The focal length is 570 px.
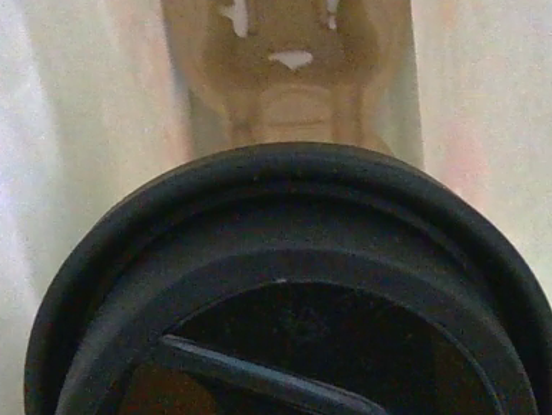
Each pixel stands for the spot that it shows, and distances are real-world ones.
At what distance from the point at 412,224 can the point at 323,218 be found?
0.015 metres

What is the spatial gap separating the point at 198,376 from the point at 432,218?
0.043m

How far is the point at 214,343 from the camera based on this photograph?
78 mm

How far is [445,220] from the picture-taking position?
0.087m

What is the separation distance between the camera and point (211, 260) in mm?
72

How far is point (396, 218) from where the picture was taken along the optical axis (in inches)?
3.37

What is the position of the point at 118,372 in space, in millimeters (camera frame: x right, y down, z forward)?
(-21, 22, 73)

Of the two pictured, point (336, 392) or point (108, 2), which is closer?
point (336, 392)

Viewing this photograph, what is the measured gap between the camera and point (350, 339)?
7.8 centimetres

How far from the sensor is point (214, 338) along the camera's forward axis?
0.254 ft

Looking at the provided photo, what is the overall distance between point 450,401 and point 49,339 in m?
0.065

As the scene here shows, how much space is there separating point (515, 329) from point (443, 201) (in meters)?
0.026

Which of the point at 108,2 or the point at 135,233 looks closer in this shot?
the point at 135,233

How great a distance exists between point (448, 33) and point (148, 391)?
25.6 cm

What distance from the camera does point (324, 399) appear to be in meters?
0.077

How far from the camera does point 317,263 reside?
0.233ft

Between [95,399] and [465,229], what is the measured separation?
0.059 m

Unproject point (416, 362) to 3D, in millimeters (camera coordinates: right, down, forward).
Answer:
(20, 22, 77)

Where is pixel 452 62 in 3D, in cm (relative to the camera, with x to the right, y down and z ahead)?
(9.0, -7.3, 28.8)

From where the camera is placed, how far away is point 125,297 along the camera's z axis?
0.254 feet

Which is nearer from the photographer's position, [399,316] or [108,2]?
[399,316]
